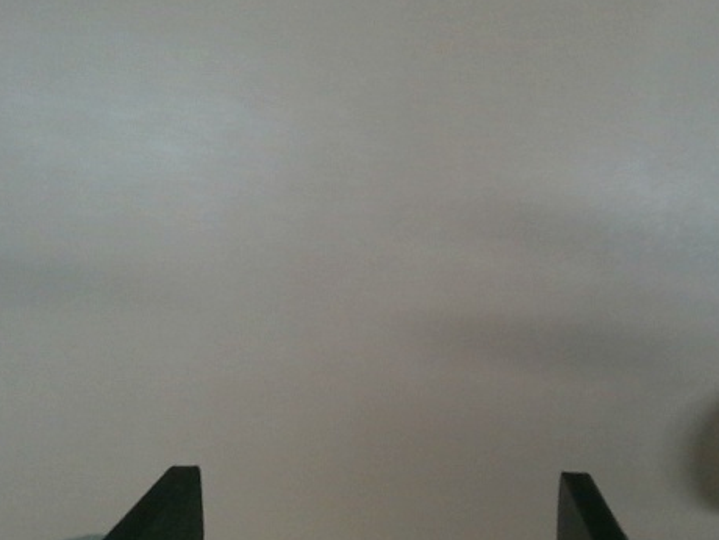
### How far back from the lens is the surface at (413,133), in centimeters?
46.3 centimeters

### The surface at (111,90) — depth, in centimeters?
46.4 centimeters

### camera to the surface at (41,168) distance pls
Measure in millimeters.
473 millimeters

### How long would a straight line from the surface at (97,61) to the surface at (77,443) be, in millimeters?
294 millimeters

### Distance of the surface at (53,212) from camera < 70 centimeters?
yes

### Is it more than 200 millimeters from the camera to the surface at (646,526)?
yes

